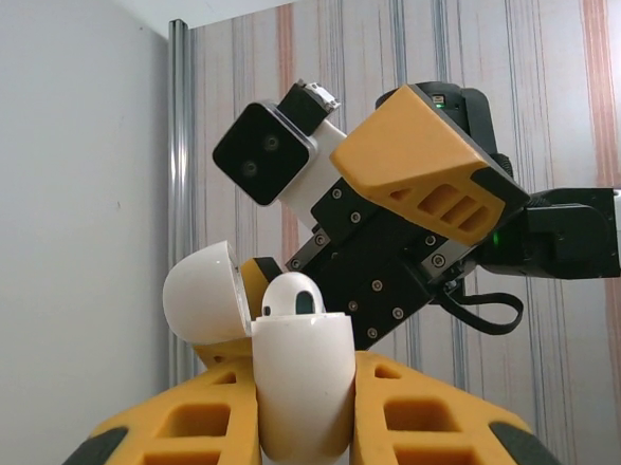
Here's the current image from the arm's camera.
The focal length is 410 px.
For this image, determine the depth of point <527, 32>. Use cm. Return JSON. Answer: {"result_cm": 67.5}
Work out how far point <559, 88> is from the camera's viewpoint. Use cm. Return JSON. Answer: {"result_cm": 65.4}
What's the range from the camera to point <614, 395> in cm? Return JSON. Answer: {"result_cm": 60.8}
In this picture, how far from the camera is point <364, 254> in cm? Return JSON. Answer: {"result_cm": 19.1}
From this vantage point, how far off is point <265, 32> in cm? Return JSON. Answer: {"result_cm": 84.9}
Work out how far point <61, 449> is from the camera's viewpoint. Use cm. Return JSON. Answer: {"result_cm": 67.9}
